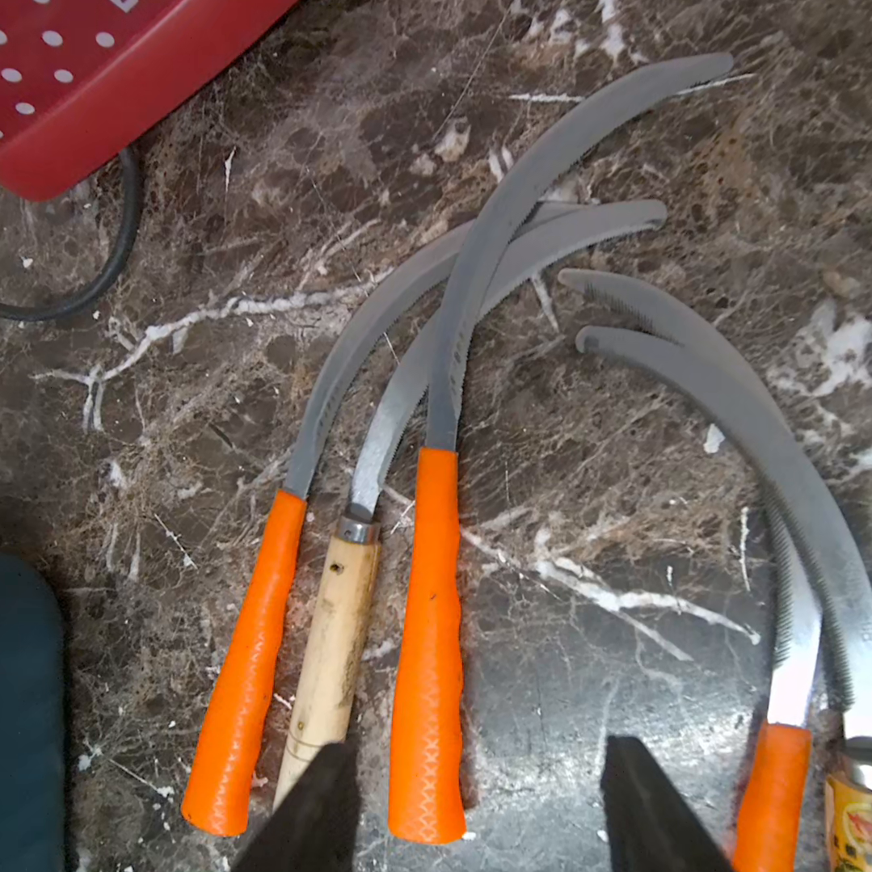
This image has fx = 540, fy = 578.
- If the camera turned away from the orange-handled sickle at column 216, row 800 by mistake, from which edge of the view would the orange-handled sickle at column 216, row 800 leave, right or left?
= left
- Suppose someone pokes the orange-handled sickle at column 216, row 800 so it slides left in the picture; does it go away from the centre or toward the centre of the frame?
= away from the centre
